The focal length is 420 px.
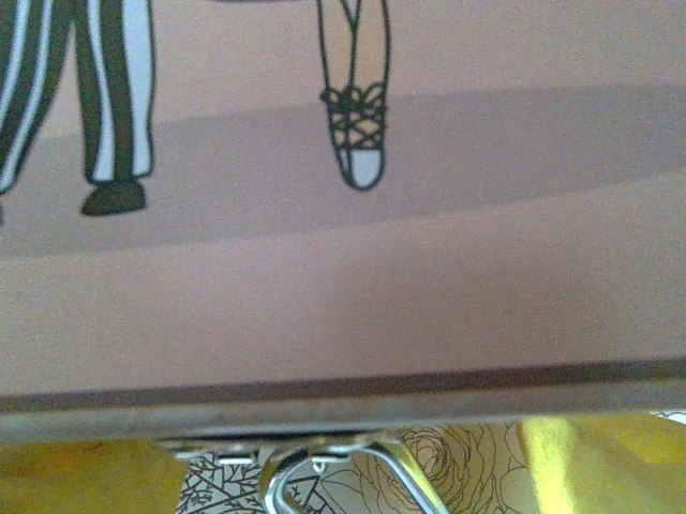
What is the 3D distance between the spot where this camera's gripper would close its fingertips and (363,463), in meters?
0.024

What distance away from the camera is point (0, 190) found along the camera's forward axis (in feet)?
0.131

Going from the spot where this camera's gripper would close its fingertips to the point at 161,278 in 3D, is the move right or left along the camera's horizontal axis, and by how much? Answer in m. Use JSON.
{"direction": "left", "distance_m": 0.018}

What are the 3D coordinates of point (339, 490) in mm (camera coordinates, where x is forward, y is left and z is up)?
(107, 2, -60)

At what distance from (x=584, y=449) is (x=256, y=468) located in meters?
0.080

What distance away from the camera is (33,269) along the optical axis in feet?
0.122

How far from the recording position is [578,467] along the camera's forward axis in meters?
0.069

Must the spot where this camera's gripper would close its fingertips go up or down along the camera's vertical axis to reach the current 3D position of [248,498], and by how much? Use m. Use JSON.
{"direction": "down", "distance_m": 0.029}

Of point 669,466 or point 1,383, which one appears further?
point 669,466

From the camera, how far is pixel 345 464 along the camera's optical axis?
0.356 ft

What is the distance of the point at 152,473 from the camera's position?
0.251ft

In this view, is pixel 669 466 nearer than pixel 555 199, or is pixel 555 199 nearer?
pixel 555 199

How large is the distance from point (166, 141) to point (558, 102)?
1.44 inches

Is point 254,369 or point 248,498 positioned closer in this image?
point 254,369

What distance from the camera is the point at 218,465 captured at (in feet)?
0.367

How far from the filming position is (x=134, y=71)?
0.136 feet

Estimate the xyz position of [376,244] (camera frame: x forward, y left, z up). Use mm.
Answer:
(36, -3, 1)

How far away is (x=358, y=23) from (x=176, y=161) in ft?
0.072

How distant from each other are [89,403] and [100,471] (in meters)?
0.039

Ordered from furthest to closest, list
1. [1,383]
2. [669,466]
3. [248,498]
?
[248,498]
[669,466]
[1,383]

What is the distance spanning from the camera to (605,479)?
6.2 centimetres

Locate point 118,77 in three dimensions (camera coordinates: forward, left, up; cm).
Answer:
(4.2, 2.3, 1.8)

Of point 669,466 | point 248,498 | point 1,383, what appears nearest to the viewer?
point 1,383

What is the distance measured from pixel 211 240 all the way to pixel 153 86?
0.058 feet

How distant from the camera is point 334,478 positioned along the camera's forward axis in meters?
0.108

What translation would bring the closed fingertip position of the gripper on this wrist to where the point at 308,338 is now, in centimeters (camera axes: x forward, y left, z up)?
(-5.9, 0.5, 2.8)
